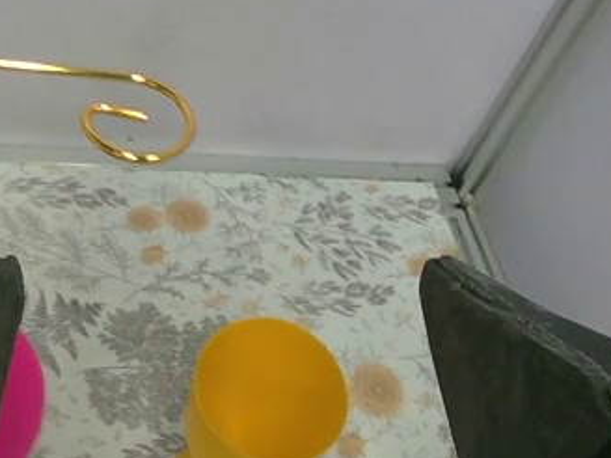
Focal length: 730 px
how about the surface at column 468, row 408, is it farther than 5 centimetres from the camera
yes
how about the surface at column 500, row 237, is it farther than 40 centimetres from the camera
yes
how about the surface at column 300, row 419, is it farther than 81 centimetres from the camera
no
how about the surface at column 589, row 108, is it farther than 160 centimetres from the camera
no
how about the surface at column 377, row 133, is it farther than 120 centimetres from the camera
no
